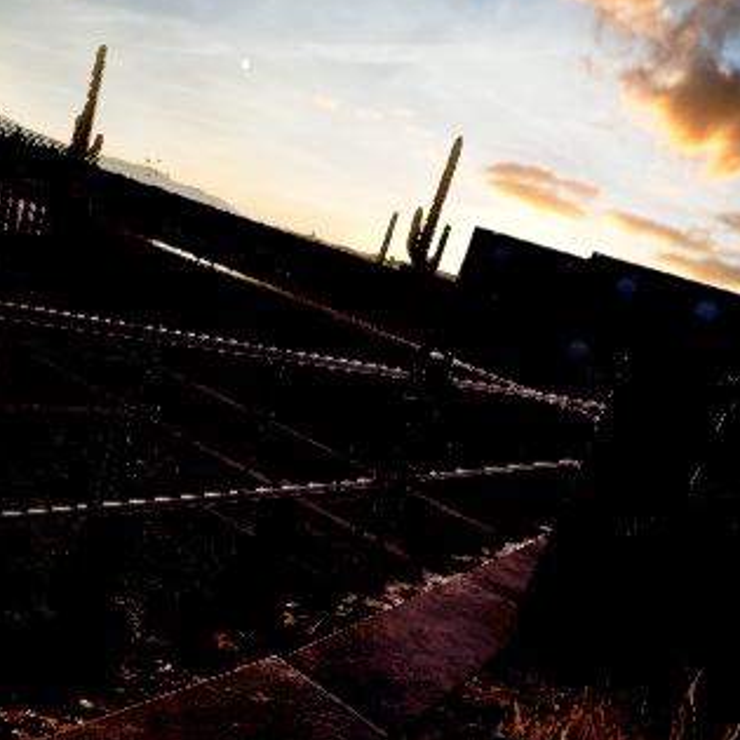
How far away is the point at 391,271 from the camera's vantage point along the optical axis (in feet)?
97.0

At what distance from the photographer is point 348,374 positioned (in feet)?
90.0

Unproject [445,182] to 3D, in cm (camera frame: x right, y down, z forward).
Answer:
(395, -950, 4158)

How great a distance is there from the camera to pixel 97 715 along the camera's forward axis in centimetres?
239

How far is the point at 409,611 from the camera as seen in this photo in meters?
3.97

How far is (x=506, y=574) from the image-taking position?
5186 mm

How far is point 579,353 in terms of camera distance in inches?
1012

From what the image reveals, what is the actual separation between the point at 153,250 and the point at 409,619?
30708mm

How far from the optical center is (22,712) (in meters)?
2.27

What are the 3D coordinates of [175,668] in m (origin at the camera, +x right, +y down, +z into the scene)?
(-0.78, 1.19, 2.84)

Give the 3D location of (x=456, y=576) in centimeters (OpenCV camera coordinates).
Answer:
(58, 137, 479)

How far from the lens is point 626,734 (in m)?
3.24

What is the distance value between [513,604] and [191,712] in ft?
8.73

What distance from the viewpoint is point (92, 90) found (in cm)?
5135
